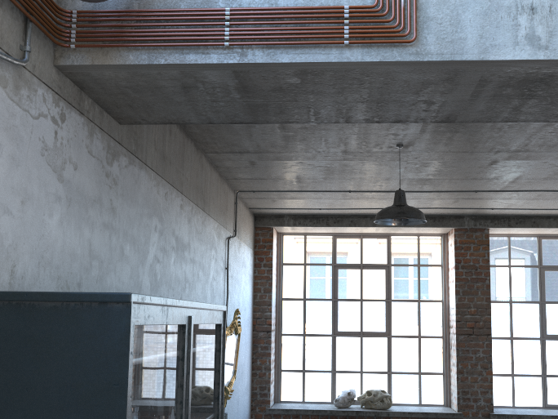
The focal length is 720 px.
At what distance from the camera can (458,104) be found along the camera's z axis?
4.09 meters

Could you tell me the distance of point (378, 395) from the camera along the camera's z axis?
1134 centimetres

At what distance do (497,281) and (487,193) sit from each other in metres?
3.10

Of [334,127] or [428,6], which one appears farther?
[334,127]

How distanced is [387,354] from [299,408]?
183 cm

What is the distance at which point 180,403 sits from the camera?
12.5ft

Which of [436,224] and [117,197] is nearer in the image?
[117,197]

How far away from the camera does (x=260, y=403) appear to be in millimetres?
11406

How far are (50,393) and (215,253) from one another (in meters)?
5.38

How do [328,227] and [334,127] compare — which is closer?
[334,127]

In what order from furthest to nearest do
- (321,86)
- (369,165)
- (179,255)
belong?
(369,165) → (179,255) → (321,86)

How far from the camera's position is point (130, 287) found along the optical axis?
490 cm

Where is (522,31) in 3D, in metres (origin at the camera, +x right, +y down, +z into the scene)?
(1.15, -0.84, 3.41)

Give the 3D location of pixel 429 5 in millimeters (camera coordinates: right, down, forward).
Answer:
(721, -976, 3466)

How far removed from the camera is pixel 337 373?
12135 mm

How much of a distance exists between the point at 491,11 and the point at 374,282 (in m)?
9.16

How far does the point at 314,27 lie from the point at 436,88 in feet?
2.59

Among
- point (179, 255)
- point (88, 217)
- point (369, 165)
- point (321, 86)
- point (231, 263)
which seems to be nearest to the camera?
point (321, 86)

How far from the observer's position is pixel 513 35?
134 inches

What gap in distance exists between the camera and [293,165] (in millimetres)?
8007

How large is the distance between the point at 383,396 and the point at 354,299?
5.75 ft

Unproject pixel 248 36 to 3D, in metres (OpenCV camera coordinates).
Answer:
(-0.15, -0.83, 3.49)

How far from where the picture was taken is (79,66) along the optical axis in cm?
360
